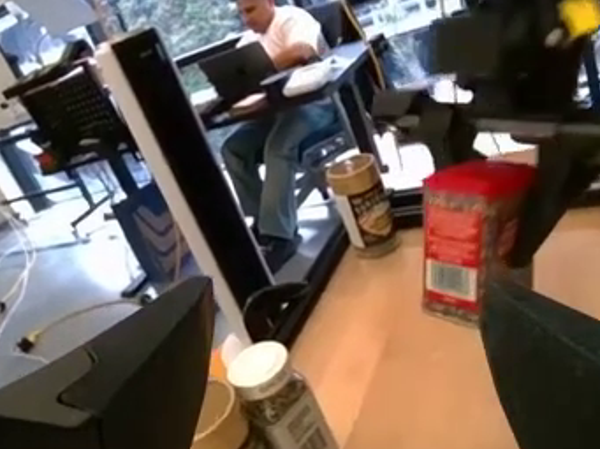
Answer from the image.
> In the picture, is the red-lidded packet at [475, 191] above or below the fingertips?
Above.
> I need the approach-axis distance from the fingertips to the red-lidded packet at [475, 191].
Roughly 0.181m.
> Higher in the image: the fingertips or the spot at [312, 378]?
The fingertips.
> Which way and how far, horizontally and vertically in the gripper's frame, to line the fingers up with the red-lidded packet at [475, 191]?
Right by 0.090m, down by 0.037m.
